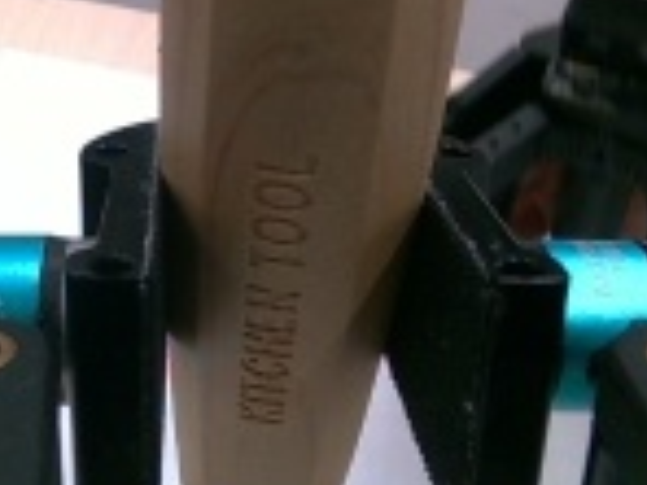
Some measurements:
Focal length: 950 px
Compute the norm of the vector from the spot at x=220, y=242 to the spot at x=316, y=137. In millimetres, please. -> 15 millimetres
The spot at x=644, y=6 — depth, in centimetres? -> 27.7 centimetres
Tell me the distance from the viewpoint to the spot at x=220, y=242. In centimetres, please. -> 9.0 centimetres
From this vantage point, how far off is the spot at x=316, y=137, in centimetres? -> 8.2 centimetres
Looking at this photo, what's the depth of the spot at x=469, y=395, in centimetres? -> 8.4 centimetres
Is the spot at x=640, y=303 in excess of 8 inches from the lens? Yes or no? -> no
